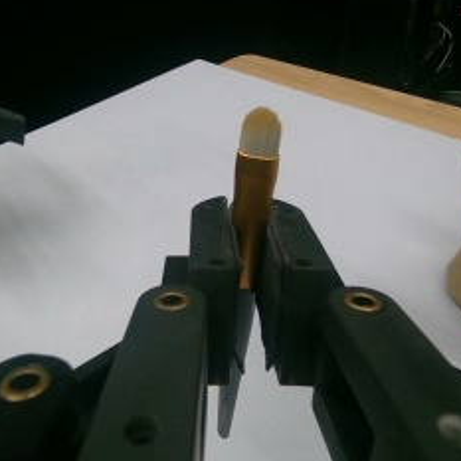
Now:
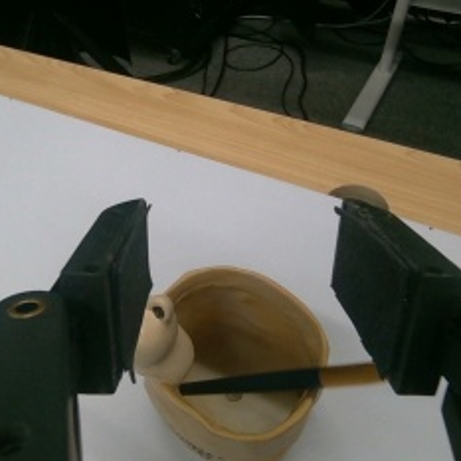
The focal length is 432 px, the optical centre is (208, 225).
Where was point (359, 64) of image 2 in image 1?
out of view
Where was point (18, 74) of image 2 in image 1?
[294, 79]
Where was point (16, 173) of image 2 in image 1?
[305, 135]
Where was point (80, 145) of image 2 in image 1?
[357, 125]
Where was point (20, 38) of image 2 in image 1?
hidden
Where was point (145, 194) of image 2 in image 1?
[420, 163]
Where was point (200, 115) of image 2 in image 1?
out of view
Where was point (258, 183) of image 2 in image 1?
out of view
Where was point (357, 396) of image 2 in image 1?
out of view
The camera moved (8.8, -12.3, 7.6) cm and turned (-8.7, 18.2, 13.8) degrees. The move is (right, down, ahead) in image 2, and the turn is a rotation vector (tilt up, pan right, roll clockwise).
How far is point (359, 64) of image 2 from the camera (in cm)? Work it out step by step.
Same point in image 1: out of view, so can't triangulate
Depth by eye: about 161.8 cm
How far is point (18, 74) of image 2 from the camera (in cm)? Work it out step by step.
Same point in image 1: (294, 79)
Lens distortion: small
Corrected for the turn = (294, 79) rotated by (8.7, -18.2, -13.8) degrees = (109, 1)
Parallax in x = 109 - 18 = 91 px
Pixels from centre = 109 - 208 = -99 px
Depth = (focal length * move right - pixels from centre * move ahead) / parallax = (432 * 8.8 - (-99) * 7.6) / 91 = (3801.6 - (-752.4)) / 91 = 4554 / 91 = 50.0 cm
